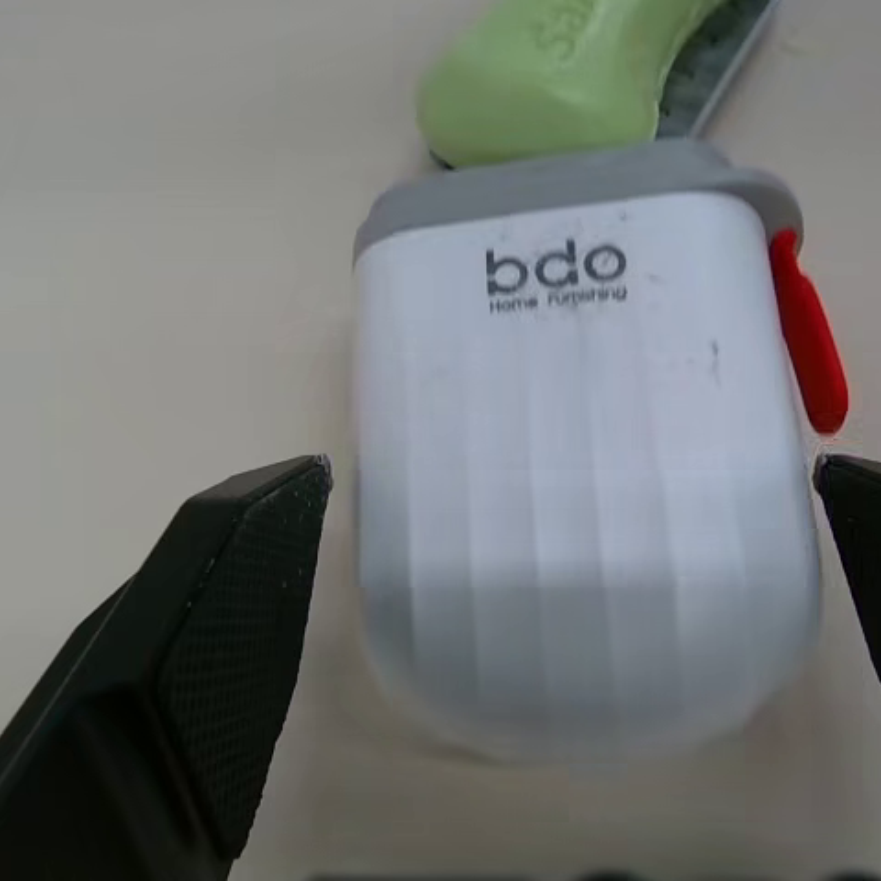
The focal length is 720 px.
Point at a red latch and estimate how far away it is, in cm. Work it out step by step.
Pixel: (814, 353)
Edge pixels: (779, 233), (836, 430)
Apparent size = sqrt((836 - 779)^2 + (430 - 233)^2) = 205 px
Real size ≈ 3.3 cm
Distance from the camera = focal length * real size / apparent size = 720 * 3.3 / 205 = 11.6 cm
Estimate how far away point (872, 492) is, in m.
0.087
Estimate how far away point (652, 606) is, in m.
0.085
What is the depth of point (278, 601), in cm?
8.2
